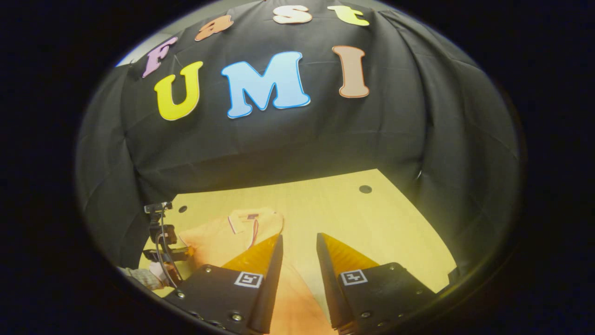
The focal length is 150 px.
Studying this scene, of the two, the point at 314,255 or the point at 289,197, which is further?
the point at 289,197

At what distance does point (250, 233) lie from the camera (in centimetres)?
41.0

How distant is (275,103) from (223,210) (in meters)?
0.530

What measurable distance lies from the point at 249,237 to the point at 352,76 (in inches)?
30.78

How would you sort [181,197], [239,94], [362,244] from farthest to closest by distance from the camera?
1. [181,197]
2. [239,94]
3. [362,244]

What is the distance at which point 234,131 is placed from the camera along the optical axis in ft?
1.857

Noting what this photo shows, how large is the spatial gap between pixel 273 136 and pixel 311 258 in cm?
51.5

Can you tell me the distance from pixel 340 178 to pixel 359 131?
0.262 metres

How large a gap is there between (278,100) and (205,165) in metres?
0.479

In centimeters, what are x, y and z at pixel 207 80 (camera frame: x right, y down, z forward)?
(-39.8, -45.2, 44.1)

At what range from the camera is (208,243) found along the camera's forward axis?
1.226 feet

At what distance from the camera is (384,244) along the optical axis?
31.4 cm

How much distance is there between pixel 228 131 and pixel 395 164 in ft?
2.679

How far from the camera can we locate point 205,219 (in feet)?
1.608

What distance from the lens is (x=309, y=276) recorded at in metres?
0.274

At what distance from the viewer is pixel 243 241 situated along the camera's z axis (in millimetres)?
385

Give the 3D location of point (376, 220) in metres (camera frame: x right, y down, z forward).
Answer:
(0.254, 0.178, 0.408)

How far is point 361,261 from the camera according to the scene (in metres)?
0.083

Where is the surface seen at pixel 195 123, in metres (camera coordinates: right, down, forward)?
(-0.460, -0.247, 0.523)

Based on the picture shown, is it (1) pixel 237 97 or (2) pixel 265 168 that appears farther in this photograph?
(2) pixel 265 168

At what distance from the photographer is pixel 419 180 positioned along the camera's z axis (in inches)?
23.19

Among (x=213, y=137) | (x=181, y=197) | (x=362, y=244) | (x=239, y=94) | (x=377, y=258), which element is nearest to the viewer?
(x=377, y=258)
